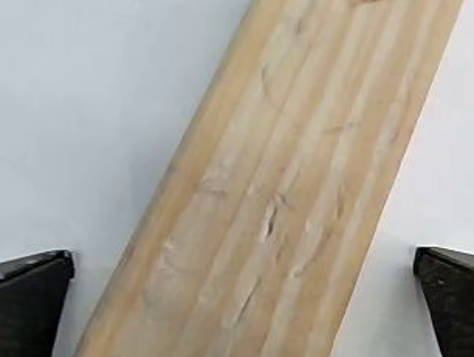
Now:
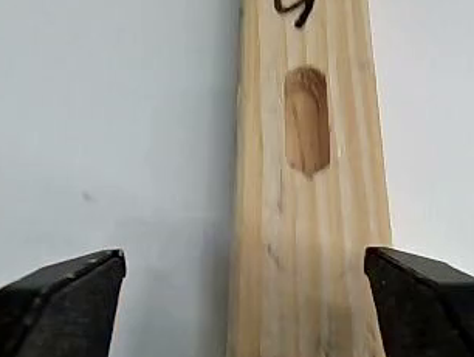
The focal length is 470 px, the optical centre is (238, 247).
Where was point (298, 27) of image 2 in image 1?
out of view
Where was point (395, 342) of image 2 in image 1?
on the gripper
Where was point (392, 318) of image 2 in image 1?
on the gripper
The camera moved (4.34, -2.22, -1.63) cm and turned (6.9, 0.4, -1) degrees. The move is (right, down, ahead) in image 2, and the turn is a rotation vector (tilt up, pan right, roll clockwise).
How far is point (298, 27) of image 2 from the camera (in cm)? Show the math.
In image 1: out of view, so can't triangulate
Depth: about 12.9 cm
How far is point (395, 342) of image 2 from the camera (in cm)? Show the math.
In image 1: it moves with the camera, so can't triangulate
Depth: about 8.5 cm
